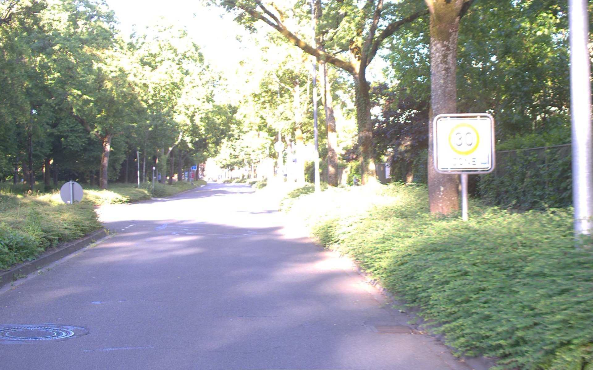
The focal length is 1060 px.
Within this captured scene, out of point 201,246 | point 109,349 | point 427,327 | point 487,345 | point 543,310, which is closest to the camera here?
point 543,310

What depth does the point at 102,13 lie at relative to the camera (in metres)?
63.4

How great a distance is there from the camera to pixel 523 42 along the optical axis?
34686mm

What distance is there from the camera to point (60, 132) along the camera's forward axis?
73565mm

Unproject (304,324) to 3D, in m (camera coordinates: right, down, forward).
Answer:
(0.10, 1.47, 10.92)

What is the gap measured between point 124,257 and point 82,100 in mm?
41137

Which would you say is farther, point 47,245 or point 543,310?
point 47,245

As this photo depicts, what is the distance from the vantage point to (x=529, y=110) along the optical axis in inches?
1259

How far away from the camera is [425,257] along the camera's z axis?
37.4 ft

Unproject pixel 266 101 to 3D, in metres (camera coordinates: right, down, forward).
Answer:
(-1.94, -5.45, 72.69)

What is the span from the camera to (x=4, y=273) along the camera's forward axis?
1396cm

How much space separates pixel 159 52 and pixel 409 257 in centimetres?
5369

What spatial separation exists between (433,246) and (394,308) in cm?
82

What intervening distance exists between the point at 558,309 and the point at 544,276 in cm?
52

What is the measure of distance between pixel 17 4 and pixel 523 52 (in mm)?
20969

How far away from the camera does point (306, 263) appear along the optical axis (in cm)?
1854

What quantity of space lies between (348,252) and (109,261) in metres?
4.27

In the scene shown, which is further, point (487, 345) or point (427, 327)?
point (427, 327)

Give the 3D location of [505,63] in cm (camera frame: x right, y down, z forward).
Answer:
(674, -376, 3383)

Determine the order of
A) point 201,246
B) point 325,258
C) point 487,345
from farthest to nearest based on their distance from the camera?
point 201,246, point 325,258, point 487,345

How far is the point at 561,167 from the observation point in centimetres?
2422

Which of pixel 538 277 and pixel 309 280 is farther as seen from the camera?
pixel 309 280

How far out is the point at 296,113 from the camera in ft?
191
